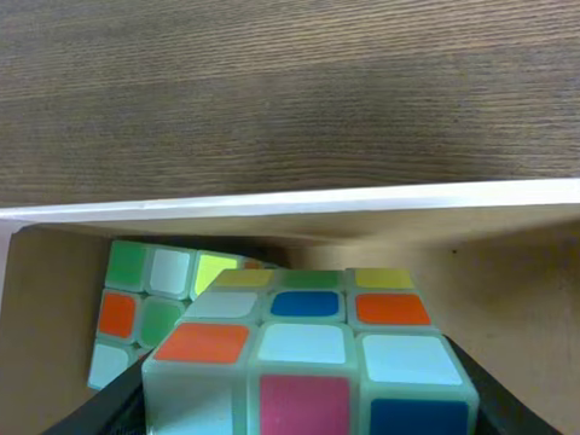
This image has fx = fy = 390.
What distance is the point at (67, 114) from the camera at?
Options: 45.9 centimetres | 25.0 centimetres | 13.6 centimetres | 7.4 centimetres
25.0 centimetres
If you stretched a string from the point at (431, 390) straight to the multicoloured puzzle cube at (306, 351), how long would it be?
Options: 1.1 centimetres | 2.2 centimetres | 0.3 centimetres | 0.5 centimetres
2.2 centimetres
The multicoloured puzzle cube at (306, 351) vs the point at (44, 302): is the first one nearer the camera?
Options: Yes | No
Yes
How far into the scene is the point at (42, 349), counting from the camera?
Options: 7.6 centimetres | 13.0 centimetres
13.0 centimetres
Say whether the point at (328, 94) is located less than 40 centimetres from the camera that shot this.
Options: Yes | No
Yes
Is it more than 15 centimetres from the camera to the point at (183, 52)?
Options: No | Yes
Yes
